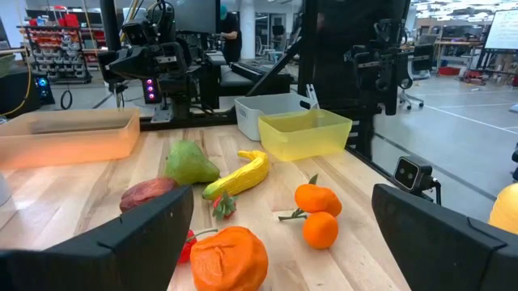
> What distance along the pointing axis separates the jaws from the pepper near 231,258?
Approx. 88 mm
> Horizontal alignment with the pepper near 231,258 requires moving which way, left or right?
Left
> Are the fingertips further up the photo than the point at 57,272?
Yes
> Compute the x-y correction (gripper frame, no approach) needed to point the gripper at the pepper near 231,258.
Left by 37 mm, down by 116 mm
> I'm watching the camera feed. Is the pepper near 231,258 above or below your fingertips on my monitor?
Below
